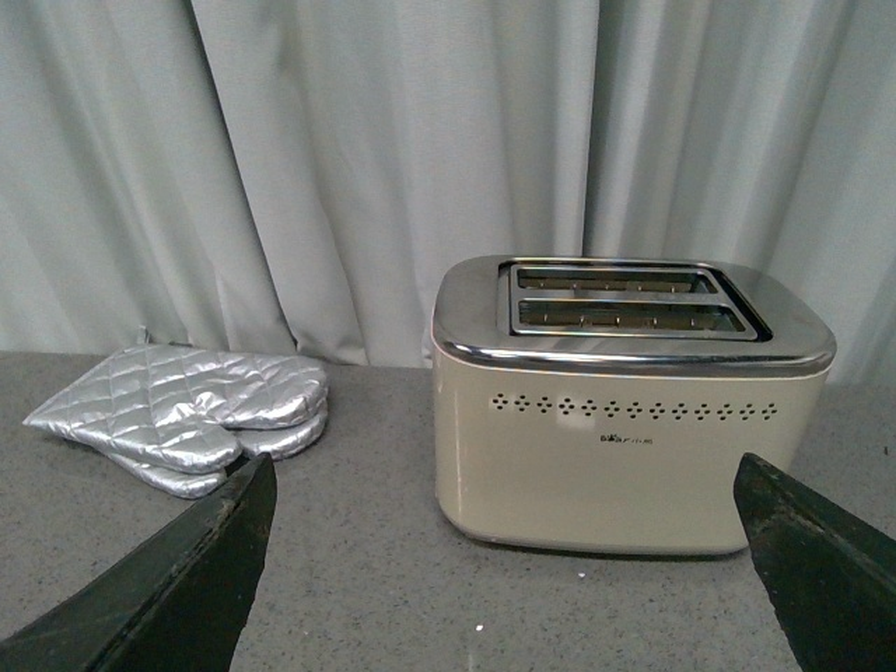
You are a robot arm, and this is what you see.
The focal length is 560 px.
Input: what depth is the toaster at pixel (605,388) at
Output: 0.325 m
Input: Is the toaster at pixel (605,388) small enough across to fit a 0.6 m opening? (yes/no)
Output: Yes
